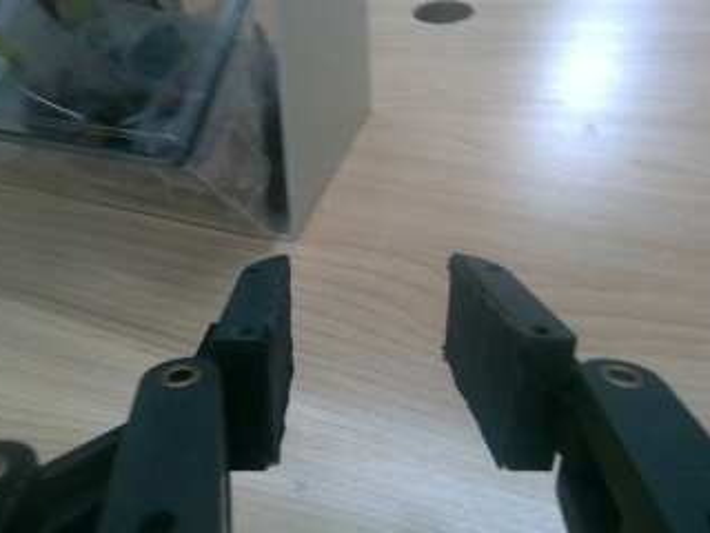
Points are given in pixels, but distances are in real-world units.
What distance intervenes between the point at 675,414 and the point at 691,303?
16.7 centimetres

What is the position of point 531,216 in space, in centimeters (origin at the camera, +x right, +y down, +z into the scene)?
(8.5, -2.4, 23.8)

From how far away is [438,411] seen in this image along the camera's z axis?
0.176 meters

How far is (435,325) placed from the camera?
0.200 meters

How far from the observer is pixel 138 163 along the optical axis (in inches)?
6.29

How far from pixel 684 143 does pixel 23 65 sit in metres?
0.341

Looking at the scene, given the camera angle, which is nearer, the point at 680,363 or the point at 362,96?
the point at 680,363

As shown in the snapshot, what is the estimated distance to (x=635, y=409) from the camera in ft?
0.207

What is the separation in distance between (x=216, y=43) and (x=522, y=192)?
0.163 m

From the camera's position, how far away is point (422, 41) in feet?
1.223

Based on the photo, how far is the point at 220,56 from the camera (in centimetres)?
16.1

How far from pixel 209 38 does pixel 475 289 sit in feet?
0.431

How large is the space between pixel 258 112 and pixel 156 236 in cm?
9.7

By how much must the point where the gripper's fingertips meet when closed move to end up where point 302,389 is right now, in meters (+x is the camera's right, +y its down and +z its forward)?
(-0.023, 0.041, 0.071)

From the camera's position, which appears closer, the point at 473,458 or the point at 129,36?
the point at 473,458

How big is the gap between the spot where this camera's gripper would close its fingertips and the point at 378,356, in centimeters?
8.5

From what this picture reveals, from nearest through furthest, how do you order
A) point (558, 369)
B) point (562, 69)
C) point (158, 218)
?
point (558, 369) < point (158, 218) < point (562, 69)

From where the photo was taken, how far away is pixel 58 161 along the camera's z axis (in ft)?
0.624

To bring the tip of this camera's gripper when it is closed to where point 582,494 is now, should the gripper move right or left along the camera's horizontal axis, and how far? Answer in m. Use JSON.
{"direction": "right", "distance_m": 0.028}

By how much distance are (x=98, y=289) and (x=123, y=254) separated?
0.076 feet

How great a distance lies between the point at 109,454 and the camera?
6.2cm

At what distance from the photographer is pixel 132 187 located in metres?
0.209

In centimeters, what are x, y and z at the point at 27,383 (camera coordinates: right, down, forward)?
(-13.6, 4.9, 19.2)

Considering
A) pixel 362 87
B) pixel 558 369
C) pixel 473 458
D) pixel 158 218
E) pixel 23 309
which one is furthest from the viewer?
pixel 362 87

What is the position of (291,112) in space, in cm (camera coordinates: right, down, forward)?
(-2.7, -6.5, 20.3)

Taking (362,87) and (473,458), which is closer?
(473,458)

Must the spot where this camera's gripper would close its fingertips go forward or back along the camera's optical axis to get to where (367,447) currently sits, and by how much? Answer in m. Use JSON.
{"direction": "forward", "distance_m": 0.056}
